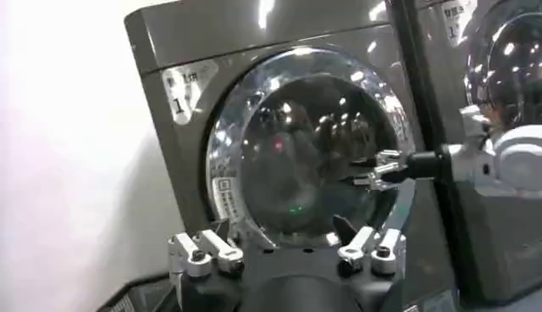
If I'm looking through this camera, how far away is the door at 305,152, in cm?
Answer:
72
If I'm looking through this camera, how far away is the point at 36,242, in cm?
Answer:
137
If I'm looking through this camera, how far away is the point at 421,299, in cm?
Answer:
67
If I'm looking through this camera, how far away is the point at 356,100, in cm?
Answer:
73
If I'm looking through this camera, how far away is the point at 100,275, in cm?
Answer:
143
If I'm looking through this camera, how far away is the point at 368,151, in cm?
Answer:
72
